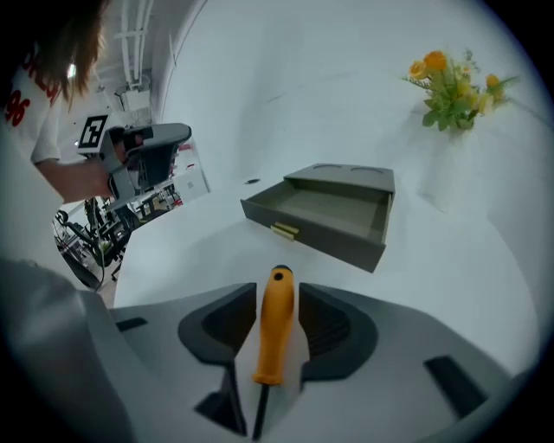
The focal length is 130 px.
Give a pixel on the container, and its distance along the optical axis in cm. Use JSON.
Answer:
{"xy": [329, 216], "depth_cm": 22.4}

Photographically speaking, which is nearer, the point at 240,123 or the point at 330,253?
the point at 330,253

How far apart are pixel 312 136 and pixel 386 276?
41.5cm

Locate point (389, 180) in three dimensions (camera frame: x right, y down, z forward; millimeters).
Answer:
(227, -80, 210)

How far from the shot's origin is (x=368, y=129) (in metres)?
0.254

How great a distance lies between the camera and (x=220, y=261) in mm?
197

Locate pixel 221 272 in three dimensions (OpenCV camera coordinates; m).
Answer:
(-0.084, 0.079, 0.179)

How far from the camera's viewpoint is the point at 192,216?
351 millimetres

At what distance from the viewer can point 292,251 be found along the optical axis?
0.190 m

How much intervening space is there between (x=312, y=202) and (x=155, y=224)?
524mm

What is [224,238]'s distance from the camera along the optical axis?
24.4 cm

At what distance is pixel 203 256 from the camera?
211mm

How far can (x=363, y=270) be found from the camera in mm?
139

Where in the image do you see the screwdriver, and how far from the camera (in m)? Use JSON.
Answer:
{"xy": [274, 328], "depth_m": 0.084}

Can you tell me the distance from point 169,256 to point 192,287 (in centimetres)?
12.2

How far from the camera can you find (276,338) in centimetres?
8.3

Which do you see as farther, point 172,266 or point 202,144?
point 202,144

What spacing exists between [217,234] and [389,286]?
0.296 metres

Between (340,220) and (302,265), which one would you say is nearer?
(302,265)
